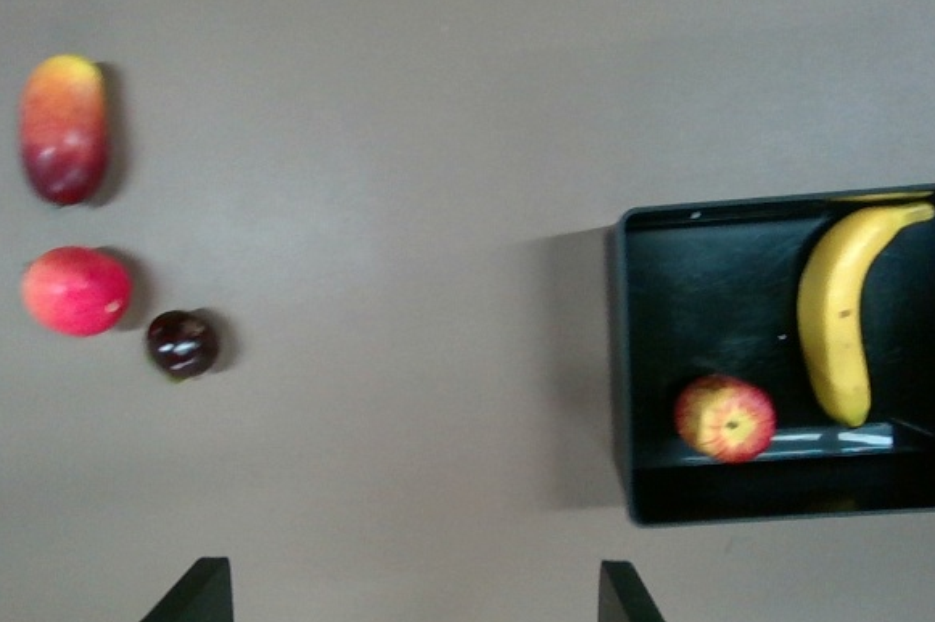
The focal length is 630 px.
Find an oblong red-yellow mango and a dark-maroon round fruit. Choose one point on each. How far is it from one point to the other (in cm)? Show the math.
Oblong red-yellow mango: pixel (65, 126), depth ≈ 49.9 cm
Dark-maroon round fruit: pixel (182, 343), depth ≈ 52.7 cm
Offset across the image ≈ 19.4 cm
Depth offset = 52.7 − 49.9 = 2.8 cm
Straight-line distance = √(offset across the image² + depth offset²) = √(19.4² + 2.8²) = 19.6 cm
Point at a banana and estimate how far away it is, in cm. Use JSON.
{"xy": [840, 261], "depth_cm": 49.5}
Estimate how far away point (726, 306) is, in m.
0.55
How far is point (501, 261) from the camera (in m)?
0.55
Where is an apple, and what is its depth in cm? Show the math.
Location: (726, 418)
Edges: (707, 453), (743, 382)
Span in pixels = √((743 − 707)² + (453 − 382)²) = 80 px
Real span ≈ 6.5 cm
Depth = focal length × real span / span in pixels = 630 × 6.5 / 80 = 51.2 cm
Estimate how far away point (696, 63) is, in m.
0.51
